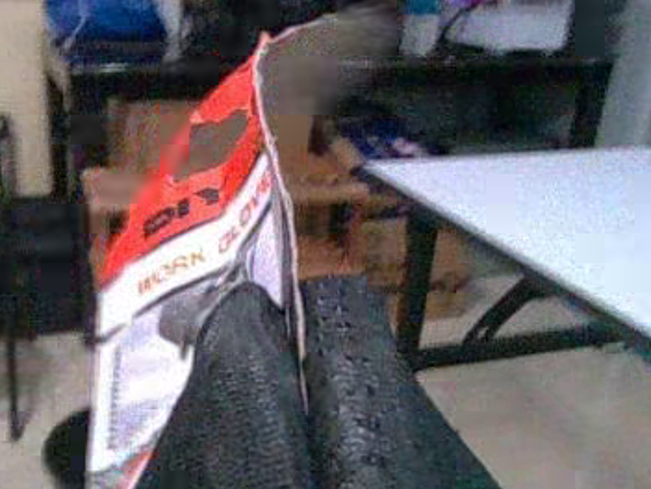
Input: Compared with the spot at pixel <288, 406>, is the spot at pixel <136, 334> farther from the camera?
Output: yes
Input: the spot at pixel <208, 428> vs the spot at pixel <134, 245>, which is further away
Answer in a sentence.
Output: Out of the spot at pixel <208, 428> and the spot at pixel <134, 245>, the one further from the camera is the spot at pixel <134, 245>.
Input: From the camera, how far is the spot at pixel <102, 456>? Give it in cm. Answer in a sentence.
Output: The distance between the camera and the spot at pixel <102, 456> comes out to 13.4cm.
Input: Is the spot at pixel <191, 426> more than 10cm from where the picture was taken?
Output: no
